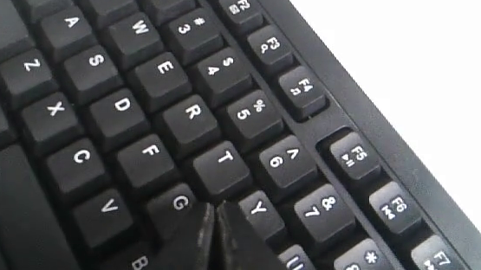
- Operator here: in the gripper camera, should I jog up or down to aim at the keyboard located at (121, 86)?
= up
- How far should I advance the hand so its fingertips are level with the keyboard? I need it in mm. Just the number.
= 41
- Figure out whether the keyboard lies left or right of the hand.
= left
